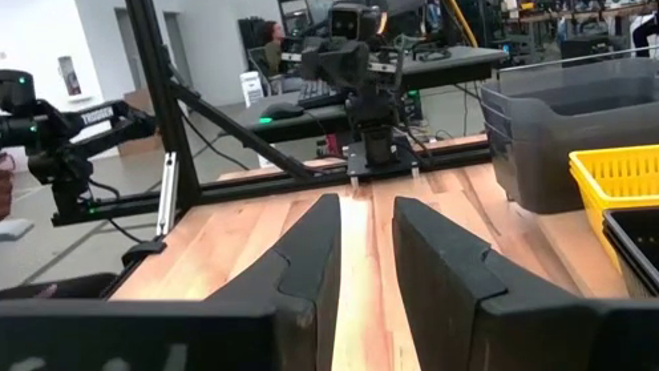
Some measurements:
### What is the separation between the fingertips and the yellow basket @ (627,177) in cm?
38.8 centimetres, roughly.

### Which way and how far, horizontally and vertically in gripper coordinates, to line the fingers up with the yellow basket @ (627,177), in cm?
Go 26.2 centimetres to the right and 11.9 centimetres down.

